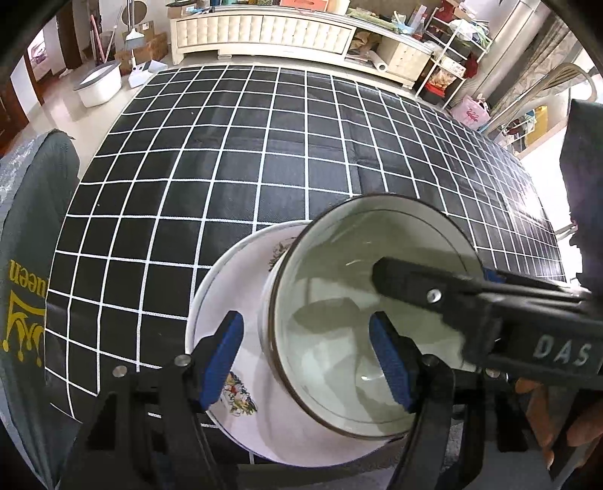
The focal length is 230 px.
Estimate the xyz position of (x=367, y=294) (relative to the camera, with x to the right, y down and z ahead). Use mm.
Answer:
(34, 23, 121)

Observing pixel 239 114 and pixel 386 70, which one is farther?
pixel 386 70

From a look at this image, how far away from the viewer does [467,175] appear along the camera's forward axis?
1.099 feet

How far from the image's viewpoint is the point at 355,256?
116mm

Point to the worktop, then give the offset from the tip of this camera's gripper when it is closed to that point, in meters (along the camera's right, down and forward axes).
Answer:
(225, 170), offset (-0.085, -0.124, 0.099)

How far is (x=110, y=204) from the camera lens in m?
0.187

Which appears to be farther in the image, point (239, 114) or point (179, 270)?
point (239, 114)

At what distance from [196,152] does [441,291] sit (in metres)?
0.271

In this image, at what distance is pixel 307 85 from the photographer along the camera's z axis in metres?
0.325

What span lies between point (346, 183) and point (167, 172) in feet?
0.673

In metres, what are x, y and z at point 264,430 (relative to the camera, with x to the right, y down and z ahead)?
(-0.027, 0.119, 0.120)

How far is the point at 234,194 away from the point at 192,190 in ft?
0.153

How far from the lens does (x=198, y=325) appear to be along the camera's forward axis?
0.414 ft

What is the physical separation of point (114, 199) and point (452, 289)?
0.301 meters

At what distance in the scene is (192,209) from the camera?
0.206 meters

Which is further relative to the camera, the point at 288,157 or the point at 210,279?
the point at 288,157

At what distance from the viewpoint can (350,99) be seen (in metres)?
0.333

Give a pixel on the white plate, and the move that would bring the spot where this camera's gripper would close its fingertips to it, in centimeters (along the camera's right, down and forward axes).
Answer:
[233,286], offset (-4.7, -1.3, 1.7)

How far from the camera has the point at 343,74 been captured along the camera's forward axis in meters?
1.179
